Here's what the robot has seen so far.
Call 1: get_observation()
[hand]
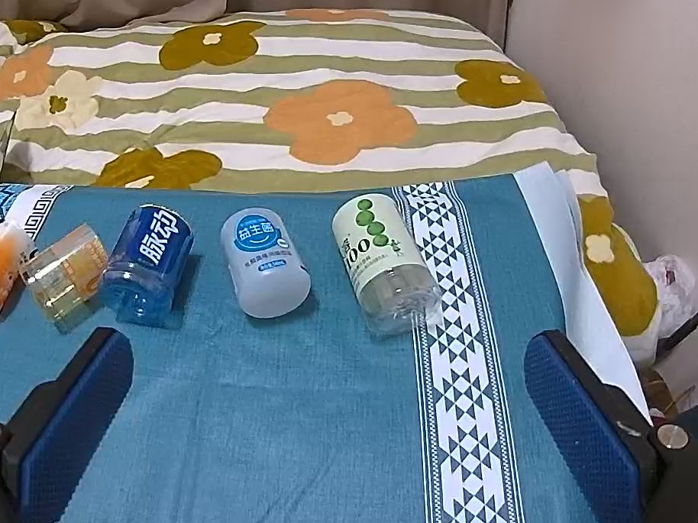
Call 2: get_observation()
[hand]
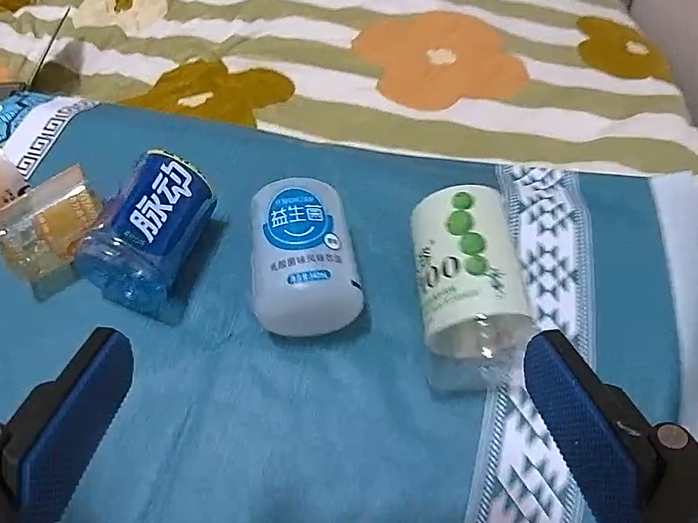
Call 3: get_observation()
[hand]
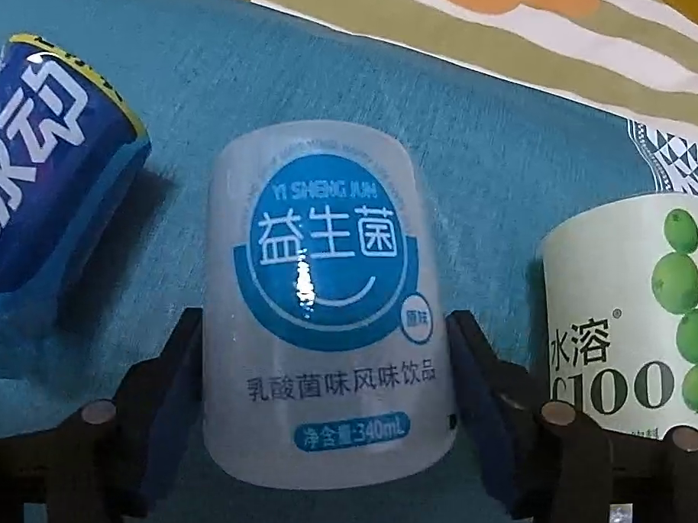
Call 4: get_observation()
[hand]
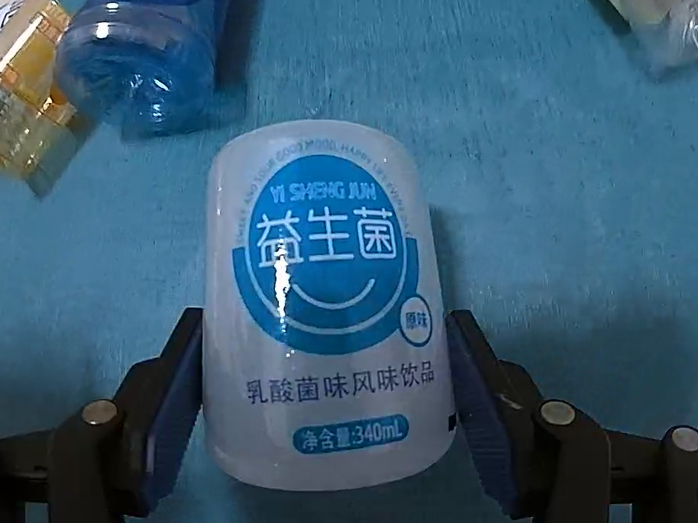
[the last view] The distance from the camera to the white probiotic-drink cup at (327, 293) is 8.7 centimetres.
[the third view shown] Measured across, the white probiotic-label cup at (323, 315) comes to 5.1 centimetres.
